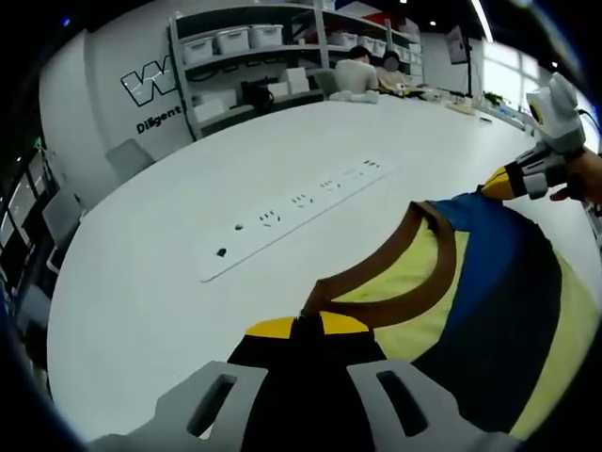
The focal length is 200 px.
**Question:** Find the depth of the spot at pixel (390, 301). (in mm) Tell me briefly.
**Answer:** Relative to the camera, the spot at pixel (390, 301) sits at a depth of 118mm.

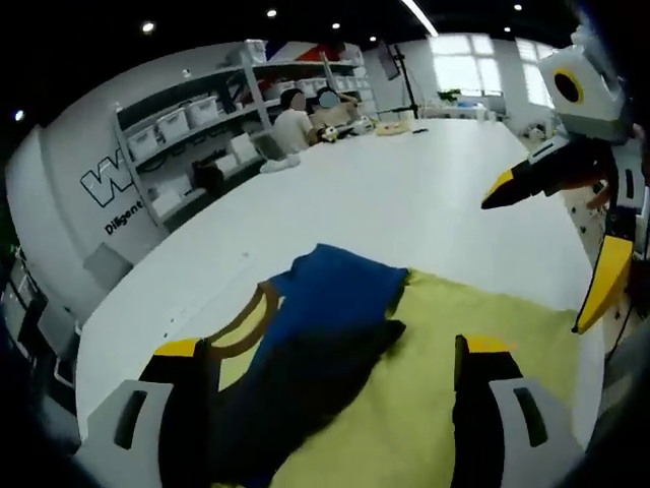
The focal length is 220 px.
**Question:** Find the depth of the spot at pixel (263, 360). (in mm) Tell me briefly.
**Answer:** Relative to the camera, the spot at pixel (263, 360) sits at a depth of 201mm.

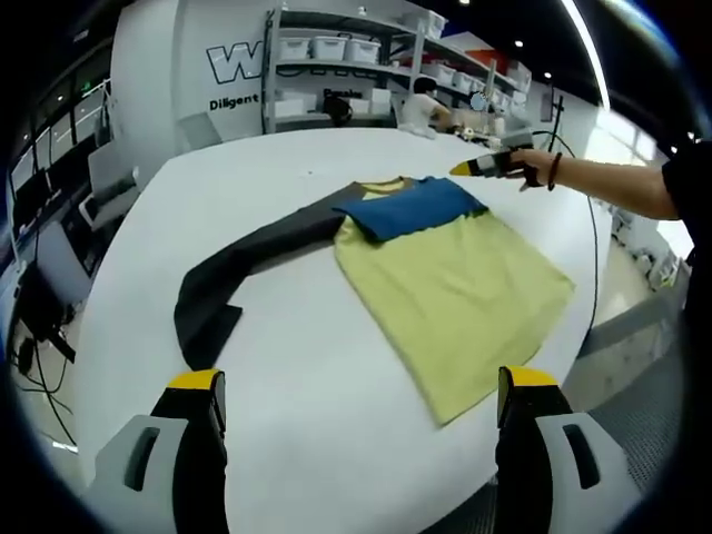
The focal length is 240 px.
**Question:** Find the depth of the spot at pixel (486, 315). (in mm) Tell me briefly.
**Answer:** Relative to the camera, the spot at pixel (486, 315) sits at a depth of 241mm.

